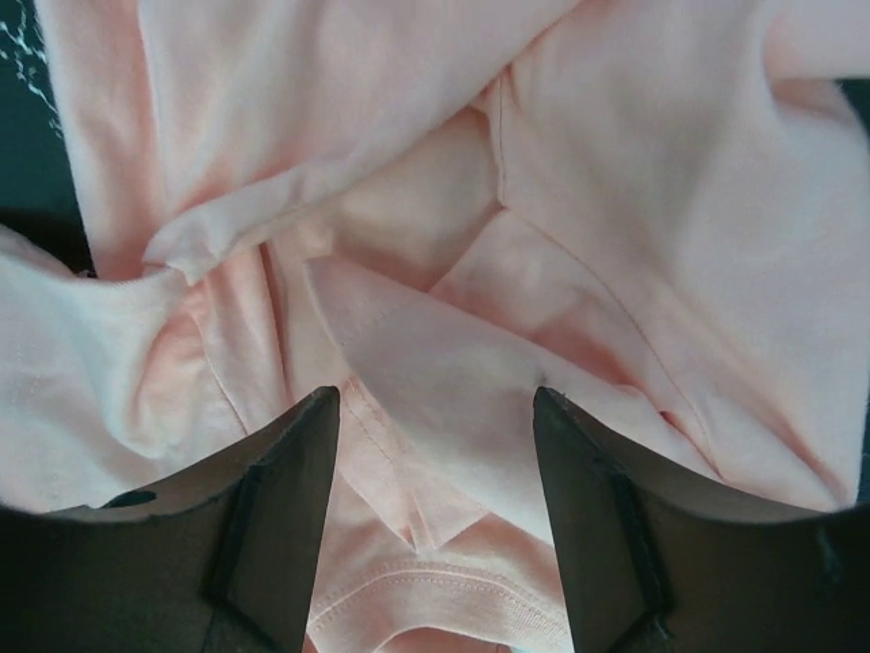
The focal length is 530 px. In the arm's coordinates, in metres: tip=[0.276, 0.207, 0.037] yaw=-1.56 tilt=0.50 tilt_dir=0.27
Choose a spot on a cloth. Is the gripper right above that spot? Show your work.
Cloth: pixel (439, 210)
Where the gripper would land: (434, 401)
Error right in the picture: about -0.002 m
Error up in the picture: about 0.048 m
Picture right, in the arm's axes = (cos(yaw), sin(yaw)) = (cos(-1.56), sin(-1.56)) = (0.011, -1.000)
Picture up, in the arm's axes = (-sin(yaw), cos(yaw)) = (1.000, 0.011)
Move = error right * picture right + error up * picture up = -0.002 * (0.011, -1.000) + 0.048 * (1.000, 0.011) = (0.048, 0.003) m
Goal = tip + move = (0.276, 0.207) + (0.048, 0.003) = (0.324, 0.210) m
Length of the move = sqrt(0.048^2 + 0.003^2) = 0.048 m
Lined up (within 0.02 m)? 0.048 >= 0.02, so no
